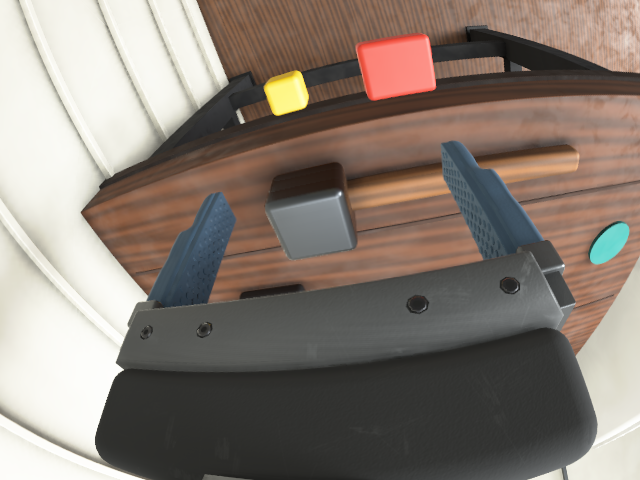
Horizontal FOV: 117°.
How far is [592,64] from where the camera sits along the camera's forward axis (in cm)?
36.0

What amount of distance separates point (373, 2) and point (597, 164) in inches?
32.36

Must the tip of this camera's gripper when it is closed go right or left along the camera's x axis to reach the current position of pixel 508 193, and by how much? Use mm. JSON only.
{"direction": "right", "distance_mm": 61}

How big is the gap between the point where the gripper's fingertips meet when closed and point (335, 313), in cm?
9.7

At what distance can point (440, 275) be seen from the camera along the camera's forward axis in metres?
0.065

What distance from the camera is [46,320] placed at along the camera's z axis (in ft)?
0.903

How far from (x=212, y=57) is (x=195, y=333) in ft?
3.393

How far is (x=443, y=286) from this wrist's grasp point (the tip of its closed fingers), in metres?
0.099

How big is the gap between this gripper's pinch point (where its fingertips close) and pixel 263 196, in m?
0.200

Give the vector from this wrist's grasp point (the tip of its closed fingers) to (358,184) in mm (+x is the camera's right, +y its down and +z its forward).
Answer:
(32, -26, 150)

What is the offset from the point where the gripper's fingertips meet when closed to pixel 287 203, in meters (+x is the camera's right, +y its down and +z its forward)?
(-0.034, -0.004, 0.121)

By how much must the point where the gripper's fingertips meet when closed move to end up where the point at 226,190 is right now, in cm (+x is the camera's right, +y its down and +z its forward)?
(-10.9, -2.6, 18.2)

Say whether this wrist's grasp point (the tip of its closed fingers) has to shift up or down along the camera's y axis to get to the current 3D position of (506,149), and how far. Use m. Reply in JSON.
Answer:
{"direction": "up", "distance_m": 0.068}

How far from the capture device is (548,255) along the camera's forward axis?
7.1cm

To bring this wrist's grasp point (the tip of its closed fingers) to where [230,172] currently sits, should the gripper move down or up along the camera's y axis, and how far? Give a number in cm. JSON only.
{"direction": "up", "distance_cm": 4.3}

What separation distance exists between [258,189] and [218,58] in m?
0.831

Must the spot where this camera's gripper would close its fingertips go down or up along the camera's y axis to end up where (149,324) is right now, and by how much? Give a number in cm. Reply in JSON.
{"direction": "down", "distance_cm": 5.2}

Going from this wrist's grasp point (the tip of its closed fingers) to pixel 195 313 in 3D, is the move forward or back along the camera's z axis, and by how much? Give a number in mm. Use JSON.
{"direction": "back", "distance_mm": 75}

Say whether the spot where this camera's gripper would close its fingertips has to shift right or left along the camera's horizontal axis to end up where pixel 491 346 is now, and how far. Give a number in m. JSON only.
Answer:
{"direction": "right", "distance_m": 0.027}

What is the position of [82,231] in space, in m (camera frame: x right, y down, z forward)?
(-0.341, -0.012, 0.361)
